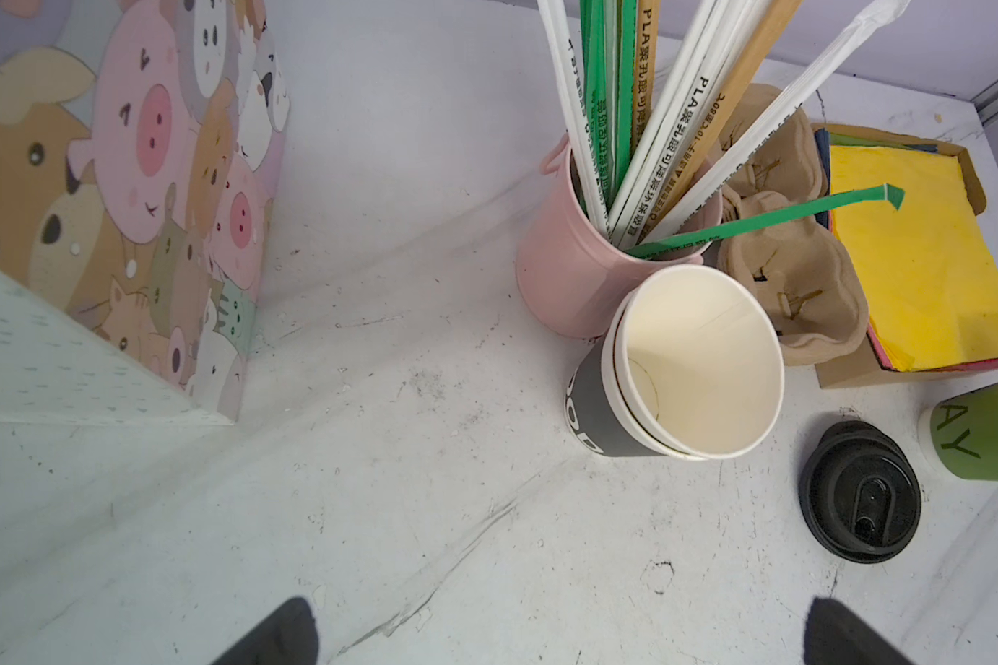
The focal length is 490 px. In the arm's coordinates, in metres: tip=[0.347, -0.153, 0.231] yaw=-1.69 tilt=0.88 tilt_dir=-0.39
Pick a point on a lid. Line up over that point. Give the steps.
Lid: pixel (861, 494)
Spot straight below the gripper: (453, 577)
Error right in the image ≈ 0.287 m
Error up in the image ≈ 0.050 m
Image right, in the arm's axes = (cos(yaw), sin(yaw)) = (cos(-1.69), sin(-1.69)) = (-0.119, -0.993)
Image up, in the arm's axes = (-sin(yaw), cos(yaw)) = (0.993, -0.119)
Move = error right × image right + error up × image up = 0.287 × (-0.119, -0.993) + 0.050 × (0.993, -0.119) = (0.015, -0.291) m
Goal = tip + move = (0.347, -0.153) + (0.015, -0.291) = (0.362, -0.444) m
Distance to move = √(0.015² + (-0.291)²) = 0.291 m
Lined up already (within 0.02 m)? 0.291 ≥ 0.02, so no
